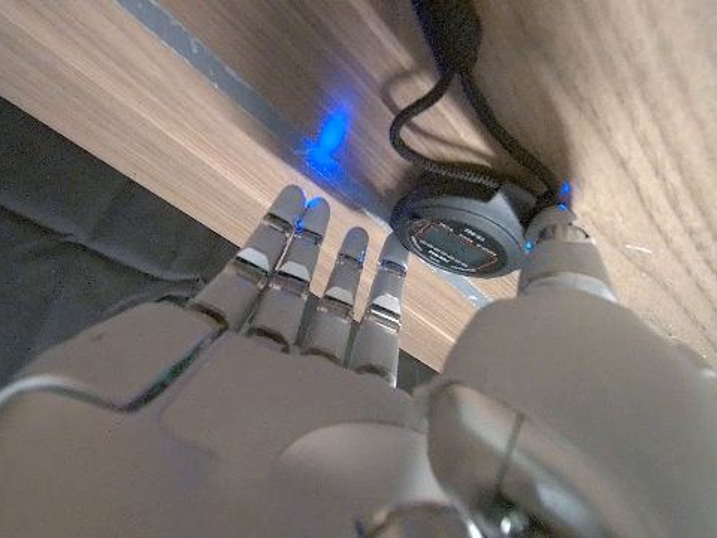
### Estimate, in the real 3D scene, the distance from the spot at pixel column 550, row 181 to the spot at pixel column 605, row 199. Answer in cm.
Approximately 2.0 cm

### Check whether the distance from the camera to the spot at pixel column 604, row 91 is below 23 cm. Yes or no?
Yes

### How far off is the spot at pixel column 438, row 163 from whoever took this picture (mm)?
Approximately 132 mm

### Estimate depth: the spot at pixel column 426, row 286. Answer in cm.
Approximately 24.3 cm

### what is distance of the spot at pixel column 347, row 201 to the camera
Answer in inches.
Approximately 7.4 in

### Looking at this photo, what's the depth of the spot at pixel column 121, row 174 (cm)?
Approximately 32.7 cm

